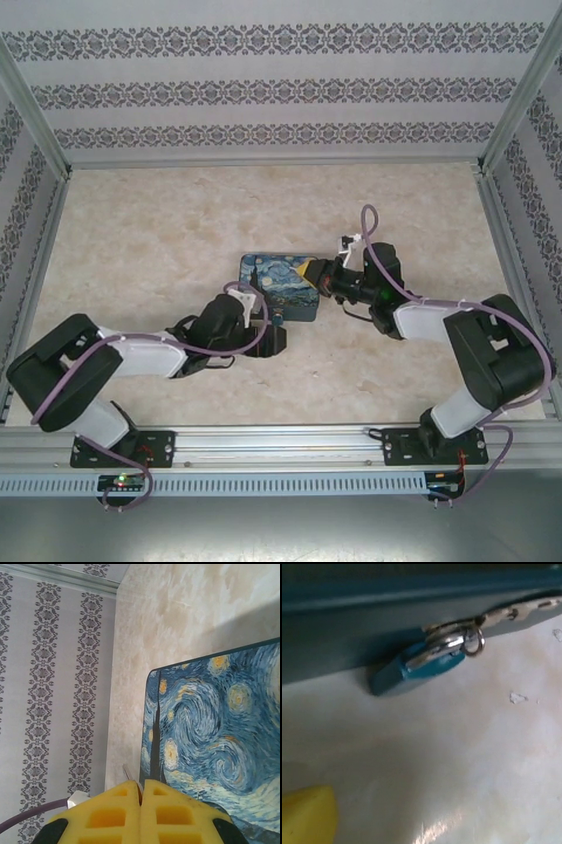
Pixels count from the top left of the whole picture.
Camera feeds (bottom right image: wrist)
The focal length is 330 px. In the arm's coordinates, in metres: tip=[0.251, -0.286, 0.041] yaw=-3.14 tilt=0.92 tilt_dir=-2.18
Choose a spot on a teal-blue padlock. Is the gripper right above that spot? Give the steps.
Teal-blue padlock: at (417, 667)
Where the gripper would land: (414, 797)
Offset right in the image ≈ -0.019 m
Offset up in the image ≈ 0.036 m
Image right, in the arm's axes = (cos(yaw), sin(yaw)) = (cos(-3.14), sin(-3.14)) = (-1.000, -0.002)
Image up, in the arm's axes = (-sin(yaw), cos(yaw)) = (0.002, -1.000)
Move = offset right * image right + offset up * image up = -0.019 * (-1.000, -0.002) + 0.036 * (0.002, -1.000) = (0.019, -0.036) m
Goal = tip + move = (0.251, -0.286) + (0.019, -0.036) = (0.270, -0.322) m
Length of the move = sqrt(0.019^2 + (-0.036)^2) = 0.041 m
Lined up (within 0.02 m)? 0.041 >= 0.02, so no
